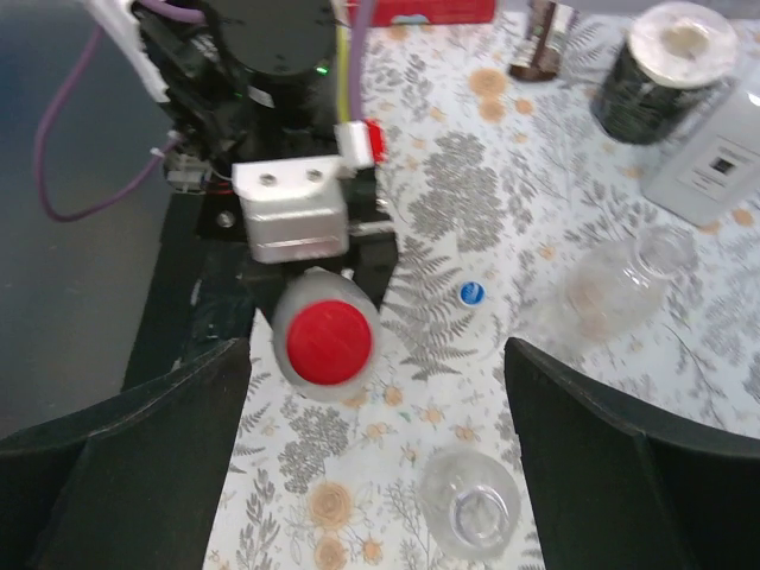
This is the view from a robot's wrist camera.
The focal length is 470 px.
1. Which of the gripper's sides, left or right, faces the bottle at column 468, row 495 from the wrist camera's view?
Right.
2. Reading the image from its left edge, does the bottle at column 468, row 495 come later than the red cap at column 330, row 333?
Yes.
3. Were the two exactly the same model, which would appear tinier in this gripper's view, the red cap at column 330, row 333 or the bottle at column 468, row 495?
The bottle.
